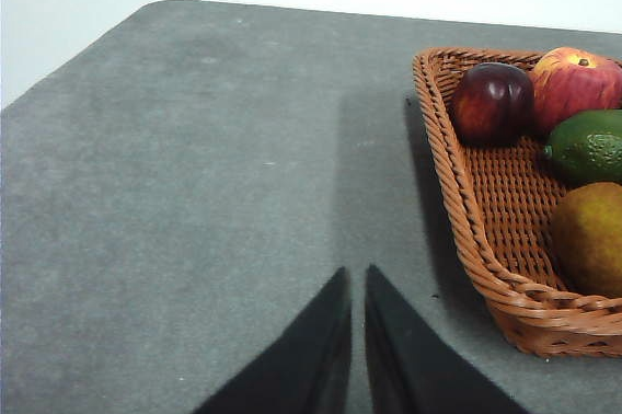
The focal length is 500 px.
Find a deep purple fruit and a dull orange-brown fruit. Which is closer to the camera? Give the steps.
Deep purple fruit: pixel (494, 103), depth ≈ 36.5 cm
Dull orange-brown fruit: pixel (619, 239), depth ≈ 24.6 cm
Depths: 24.6 < 36.5
Closer: dull orange-brown fruit
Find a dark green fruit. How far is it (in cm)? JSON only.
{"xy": [607, 147], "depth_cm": 32.8}
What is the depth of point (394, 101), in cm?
47.9
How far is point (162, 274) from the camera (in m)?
0.27
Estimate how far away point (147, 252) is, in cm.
28.6
